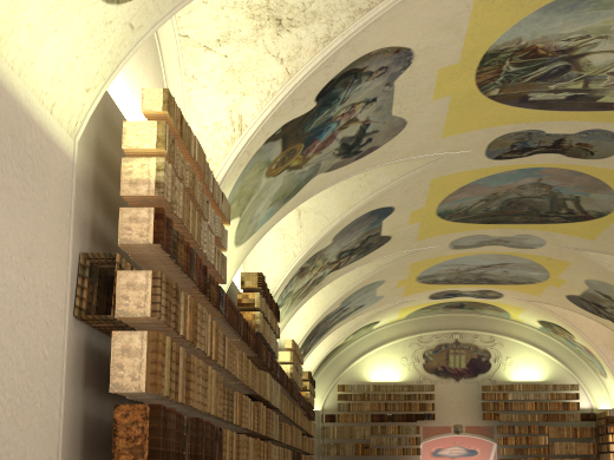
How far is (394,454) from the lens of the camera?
35578 mm

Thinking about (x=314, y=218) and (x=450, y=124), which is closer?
(x=450, y=124)

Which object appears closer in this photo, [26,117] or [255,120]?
[26,117]

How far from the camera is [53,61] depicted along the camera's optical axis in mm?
6974

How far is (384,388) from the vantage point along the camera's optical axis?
36137mm

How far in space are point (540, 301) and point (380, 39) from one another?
869 inches

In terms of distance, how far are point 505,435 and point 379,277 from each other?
38.4ft

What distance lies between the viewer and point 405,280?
29.6 meters

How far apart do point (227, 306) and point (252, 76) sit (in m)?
2.61

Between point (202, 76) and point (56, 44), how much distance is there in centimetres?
502

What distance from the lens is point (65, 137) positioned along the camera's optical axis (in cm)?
752

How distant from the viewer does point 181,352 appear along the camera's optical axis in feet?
29.2

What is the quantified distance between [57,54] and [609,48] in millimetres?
9336

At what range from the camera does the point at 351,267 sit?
24291 millimetres

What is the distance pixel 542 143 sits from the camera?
18269 mm

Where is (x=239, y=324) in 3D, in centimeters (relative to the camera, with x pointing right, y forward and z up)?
(-84, 1309, -119)

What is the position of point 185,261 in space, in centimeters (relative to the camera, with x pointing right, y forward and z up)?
(-105, 923, -28)

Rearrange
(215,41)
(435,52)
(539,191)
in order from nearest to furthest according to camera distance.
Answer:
(215,41) → (435,52) → (539,191)

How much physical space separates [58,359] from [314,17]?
555cm

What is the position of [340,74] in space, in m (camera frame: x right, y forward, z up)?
(0.41, 12.61, 1.86)

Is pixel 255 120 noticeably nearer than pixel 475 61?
Yes

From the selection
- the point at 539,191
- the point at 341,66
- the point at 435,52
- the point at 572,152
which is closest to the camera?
the point at 341,66

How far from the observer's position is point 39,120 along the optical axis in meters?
6.93
